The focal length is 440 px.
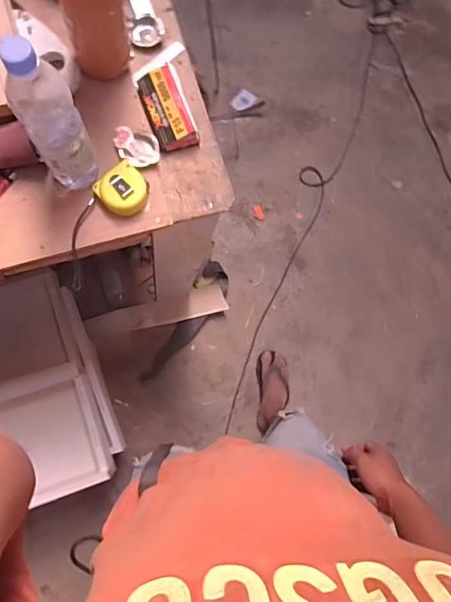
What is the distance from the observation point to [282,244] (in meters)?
1.471

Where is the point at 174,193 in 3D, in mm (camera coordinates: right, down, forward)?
(-77, -160, 659)

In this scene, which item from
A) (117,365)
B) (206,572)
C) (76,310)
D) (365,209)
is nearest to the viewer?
(206,572)

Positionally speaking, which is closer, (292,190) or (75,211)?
(75,211)

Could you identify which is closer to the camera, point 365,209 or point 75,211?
point 75,211

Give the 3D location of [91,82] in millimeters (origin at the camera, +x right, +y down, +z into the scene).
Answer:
(-198, -323, 655)

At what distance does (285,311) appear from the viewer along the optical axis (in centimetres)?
143.8

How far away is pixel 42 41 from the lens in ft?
2.125

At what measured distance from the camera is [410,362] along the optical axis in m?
1.428

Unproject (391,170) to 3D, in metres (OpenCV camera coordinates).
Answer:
(0.590, -0.465, 1.573)

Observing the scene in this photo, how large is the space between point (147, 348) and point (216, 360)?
8.57 inches

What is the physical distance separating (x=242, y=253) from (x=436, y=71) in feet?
3.654

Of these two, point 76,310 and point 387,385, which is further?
point 387,385

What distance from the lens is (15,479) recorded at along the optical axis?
20.3 centimetres

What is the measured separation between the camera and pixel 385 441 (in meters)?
1.350

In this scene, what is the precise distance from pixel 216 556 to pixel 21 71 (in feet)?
1.483

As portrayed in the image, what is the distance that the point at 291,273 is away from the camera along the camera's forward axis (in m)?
1.463

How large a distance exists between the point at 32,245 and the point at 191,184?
245mm

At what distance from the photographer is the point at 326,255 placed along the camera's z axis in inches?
58.43

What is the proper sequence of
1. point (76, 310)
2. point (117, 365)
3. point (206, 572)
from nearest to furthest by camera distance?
point (206, 572) < point (76, 310) < point (117, 365)

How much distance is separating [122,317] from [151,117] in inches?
30.55

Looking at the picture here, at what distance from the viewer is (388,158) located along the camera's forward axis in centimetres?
158.2

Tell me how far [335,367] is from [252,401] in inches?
11.39
